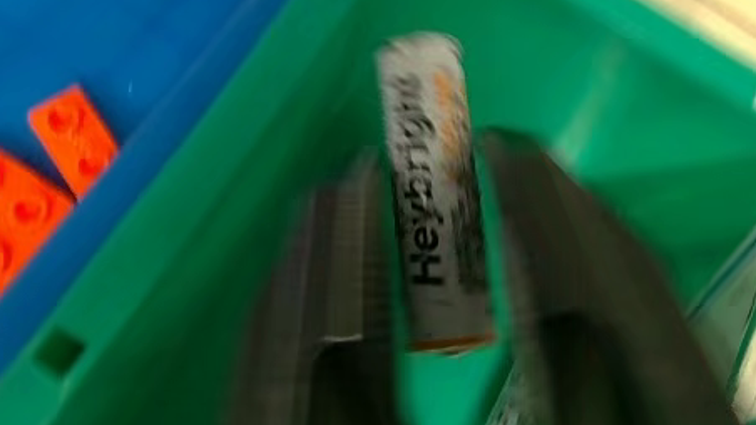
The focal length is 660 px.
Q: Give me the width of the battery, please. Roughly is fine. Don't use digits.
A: Thirteen millimetres
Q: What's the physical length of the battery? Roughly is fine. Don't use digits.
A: Fifty-two millimetres
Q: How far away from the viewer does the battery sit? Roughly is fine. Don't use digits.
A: One hundred two millimetres
